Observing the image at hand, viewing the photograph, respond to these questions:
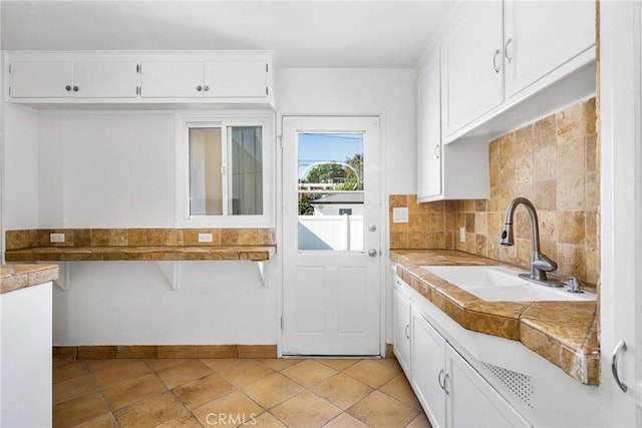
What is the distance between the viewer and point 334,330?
8.68 feet

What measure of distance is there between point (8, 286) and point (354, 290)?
2.10 meters

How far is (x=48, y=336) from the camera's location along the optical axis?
1.53 metres

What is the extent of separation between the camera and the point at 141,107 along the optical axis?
8.20ft

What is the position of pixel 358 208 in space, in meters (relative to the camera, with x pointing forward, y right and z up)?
(2.69, 0.32, 0.04)

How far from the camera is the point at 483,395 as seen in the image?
113 cm

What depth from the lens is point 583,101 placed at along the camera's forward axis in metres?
1.35

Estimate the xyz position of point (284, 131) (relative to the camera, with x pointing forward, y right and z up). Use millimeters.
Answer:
(2660, -307, 689)

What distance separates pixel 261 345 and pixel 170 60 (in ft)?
7.70

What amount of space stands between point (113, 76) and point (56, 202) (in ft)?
3.89

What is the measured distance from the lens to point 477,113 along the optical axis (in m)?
1.60

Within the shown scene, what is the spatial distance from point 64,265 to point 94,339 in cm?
67

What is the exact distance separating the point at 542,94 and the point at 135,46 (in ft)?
8.39

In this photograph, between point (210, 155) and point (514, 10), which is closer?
point (514, 10)

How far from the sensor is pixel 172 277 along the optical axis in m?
2.63

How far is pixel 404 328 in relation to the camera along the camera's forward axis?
2.20 metres

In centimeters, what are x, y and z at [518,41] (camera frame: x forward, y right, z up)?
(126, 78, 68)

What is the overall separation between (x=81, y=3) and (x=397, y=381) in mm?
3102

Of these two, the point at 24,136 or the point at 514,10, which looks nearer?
the point at 514,10

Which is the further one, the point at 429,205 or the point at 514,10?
the point at 429,205

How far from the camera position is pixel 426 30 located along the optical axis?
6.88 ft
